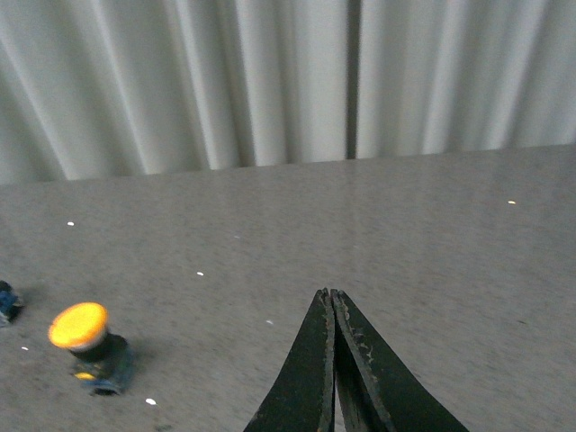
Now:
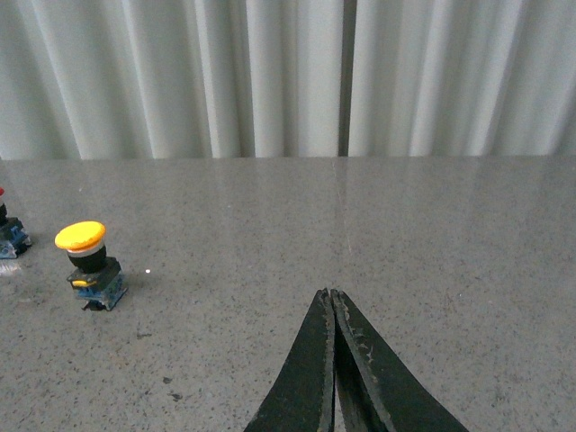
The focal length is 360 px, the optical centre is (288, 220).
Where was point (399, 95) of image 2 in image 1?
[410, 89]
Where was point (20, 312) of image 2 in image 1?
[20, 404]
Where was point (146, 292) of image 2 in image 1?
[158, 364]
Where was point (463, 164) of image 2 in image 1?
[481, 162]
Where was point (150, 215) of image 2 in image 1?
[151, 254]
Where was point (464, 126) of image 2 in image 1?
[481, 118]
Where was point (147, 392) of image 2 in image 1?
out of view
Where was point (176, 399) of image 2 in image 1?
out of view
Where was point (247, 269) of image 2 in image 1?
[267, 325]
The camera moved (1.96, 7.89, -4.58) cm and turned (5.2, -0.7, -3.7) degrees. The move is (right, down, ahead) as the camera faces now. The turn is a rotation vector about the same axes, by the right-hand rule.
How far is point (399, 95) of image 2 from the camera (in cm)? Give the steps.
Match in image 1: (410, 89)
Lens distortion: small
With the camera's turn undone = (410, 89) rotated by (-5.2, 0.7, 3.7) degrees = (419, 132)
Parallax in y = 132 − 95 = 37 px
Pixels from centre = 132 − 220 = -88 px
Depth = (focal length × move down − pixels from centre × move ahead) / parallax = (360 × 7.89 − (-88) × (-4.58)) / 37 = (2840.4 − 403.04) / 37 = 2437.36 / 37 = 65.9 cm
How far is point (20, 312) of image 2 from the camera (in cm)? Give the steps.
Match in image 1: (20, 404)
Lens distortion: small
With the camera's turn undone = (20, 404) rotated by (-5.2, 0.7, 3.7) degrees = (1, 427)
Parallax in y = 427 − 312 = 115 px
Pixels from centre = 427 − 220 = 207 px
Depth = (focal length × move down − pixels from centre × move ahead) / parallax = (360 × 7.89 − 207 × (-4.58)) / 115 = (2840.4 − (-948.06)) / 115 = 3788.46 / 115 = 32.9 cm
